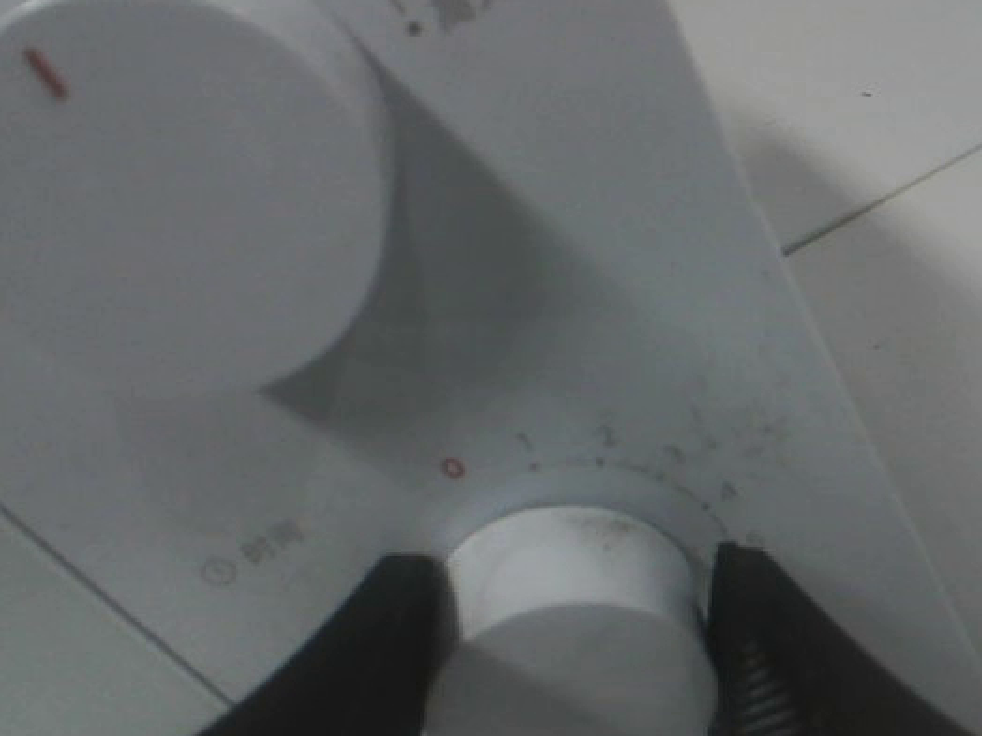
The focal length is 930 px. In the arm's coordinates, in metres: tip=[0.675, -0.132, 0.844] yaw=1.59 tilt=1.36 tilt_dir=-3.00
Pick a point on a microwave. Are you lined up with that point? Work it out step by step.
Microwave: pixel (585, 206)
Spot straight below the gripper: (567, 619)
Gap right in the image ~ 0.026 m
Gap up in the image ~ 0.013 m
Image right, in the arm's axes = (cos(yaw), sin(yaw)) = (cos(1.59), sin(1.59)) = (-0.019, 1.000)
Image up, in the arm's axes = (-sin(yaw), cos(yaw)) = (-1.000, -0.019)
Move = gap right * image right + gap up * image up = 0.026 * (-0.019, 1.000) + 0.013 * (-1.000, -0.019) = (-0.013, 0.026) m
New position = tip + move = (0.675, -0.132) + (-0.013, 0.026) = (0.662, -0.106) m
Distance to move = sqrt((-0.013)**2 + 0.026**2) = 0.029 m
Lined up (within 0.02 m)? 0.029 >= 0.02, so no
